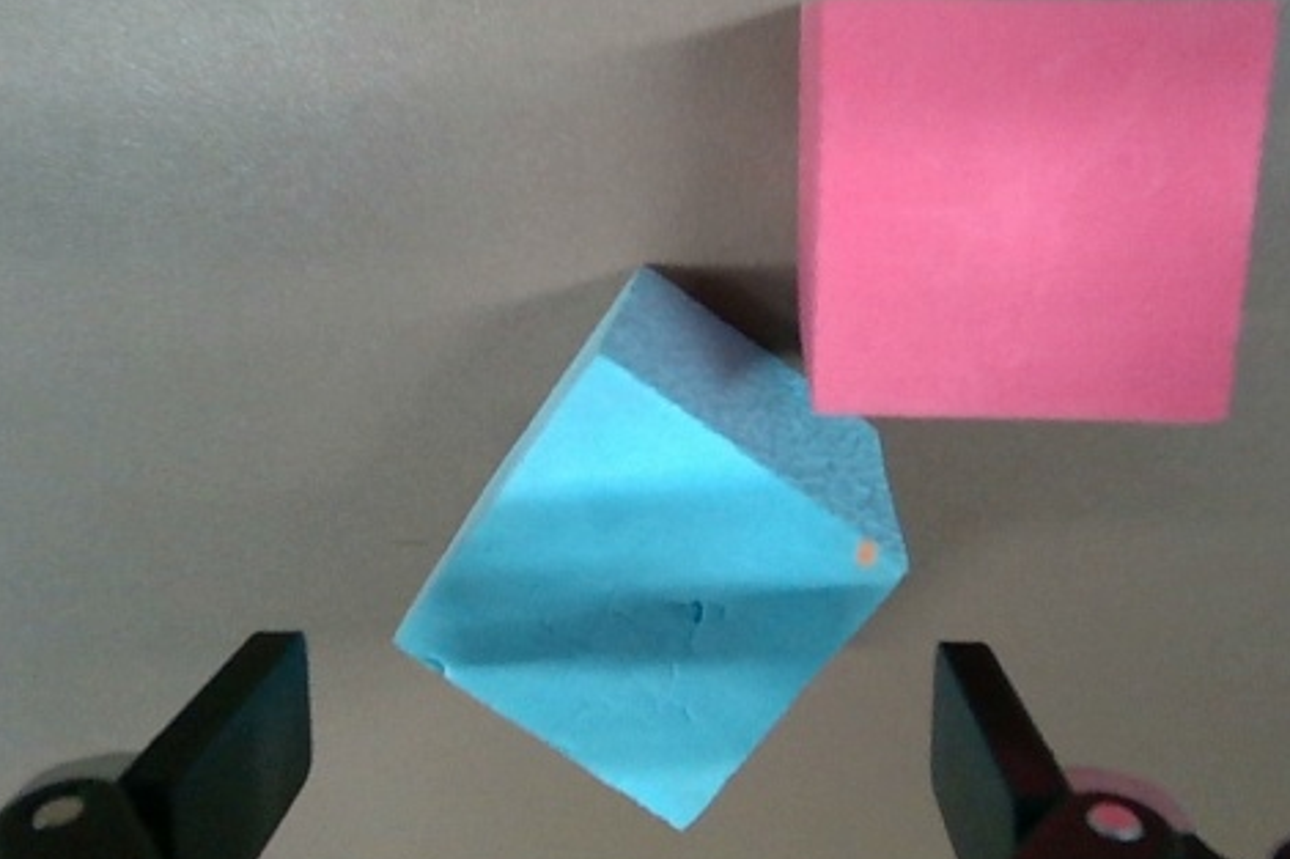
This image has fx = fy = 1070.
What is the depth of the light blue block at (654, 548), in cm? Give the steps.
True span ≈ 5.8 cm
Edges: (514, 451), (821, 664)
Span in the image = √((821 - 514)² + (664 - 451)²) = 374 px
Distance from the camera = focal length · true span / span in the image = 1070 · 5.8 / 374 = 16.6 cm
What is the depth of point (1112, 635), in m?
0.23
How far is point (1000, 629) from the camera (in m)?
0.23
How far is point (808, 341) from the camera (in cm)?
15.8
